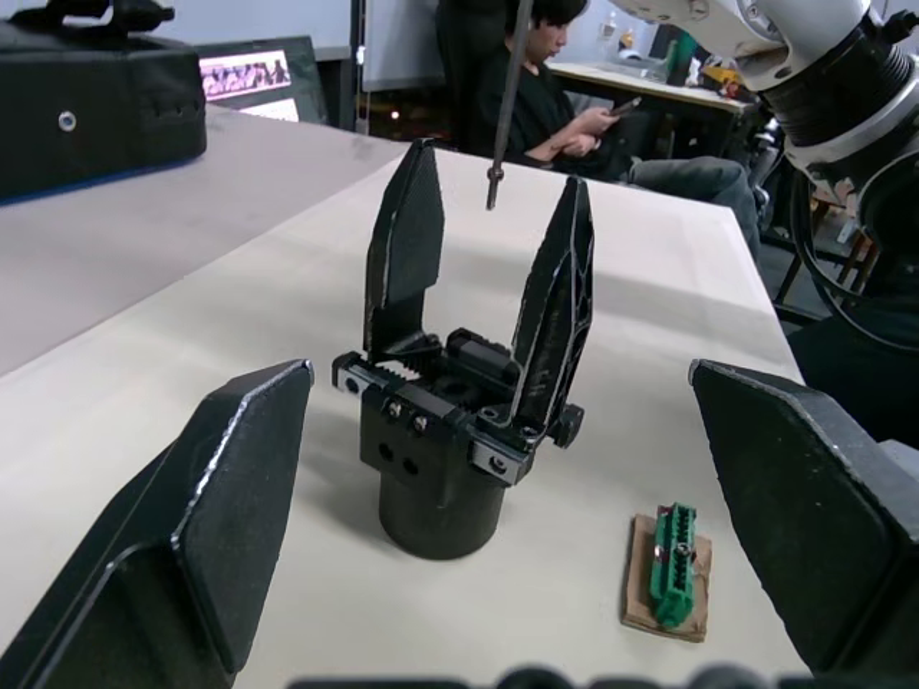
### The green screw block — how long is it?
A) 2.1 cm
B) 3.1 cm
C) 4.5 cm
C

### Tell me the width of the green screw block in the real world. [centimeters]
1.3 cm.

